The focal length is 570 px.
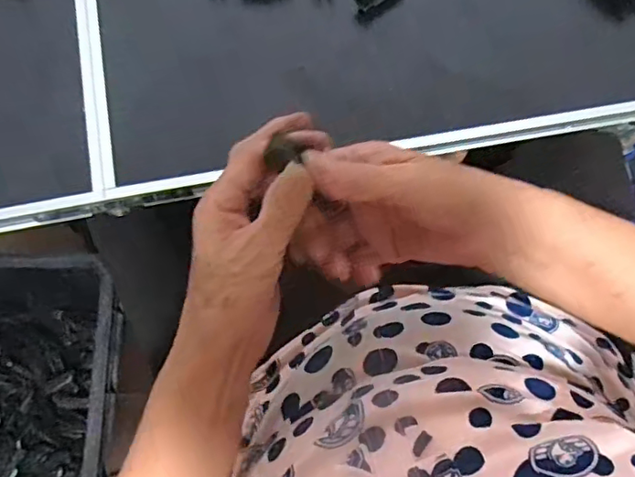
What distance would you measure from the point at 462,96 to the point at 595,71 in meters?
0.12

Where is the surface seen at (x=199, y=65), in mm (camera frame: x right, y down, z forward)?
(-104, -154, 521)

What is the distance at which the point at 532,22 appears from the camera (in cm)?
52.0

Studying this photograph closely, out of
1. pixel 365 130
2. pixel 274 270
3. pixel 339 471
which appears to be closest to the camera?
pixel 339 471

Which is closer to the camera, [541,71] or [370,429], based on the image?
[370,429]

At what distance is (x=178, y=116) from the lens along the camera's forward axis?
1.655 feet

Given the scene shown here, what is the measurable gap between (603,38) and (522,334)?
1.025ft

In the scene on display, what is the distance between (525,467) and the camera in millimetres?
252

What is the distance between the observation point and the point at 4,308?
35.71 inches

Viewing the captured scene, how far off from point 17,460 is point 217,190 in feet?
2.55

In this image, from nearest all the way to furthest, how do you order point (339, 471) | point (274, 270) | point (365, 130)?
point (339, 471), point (274, 270), point (365, 130)

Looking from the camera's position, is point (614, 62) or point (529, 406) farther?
point (614, 62)

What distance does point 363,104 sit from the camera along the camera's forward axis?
1.673ft

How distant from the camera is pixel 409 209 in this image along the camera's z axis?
31.3 cm

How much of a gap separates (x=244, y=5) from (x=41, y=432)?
723 mm

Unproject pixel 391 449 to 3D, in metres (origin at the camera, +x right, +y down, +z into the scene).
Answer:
(0.037, 0.105, 0.279)

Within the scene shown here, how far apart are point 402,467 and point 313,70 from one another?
1.201 ft

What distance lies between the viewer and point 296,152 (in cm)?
30.0

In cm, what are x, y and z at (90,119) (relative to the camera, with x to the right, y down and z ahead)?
(-18.8, -9.9, 49.2)

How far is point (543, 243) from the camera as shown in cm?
31.6

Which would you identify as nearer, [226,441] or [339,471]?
[339,471]

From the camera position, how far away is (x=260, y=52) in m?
0.53

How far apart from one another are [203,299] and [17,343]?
29.03 inches
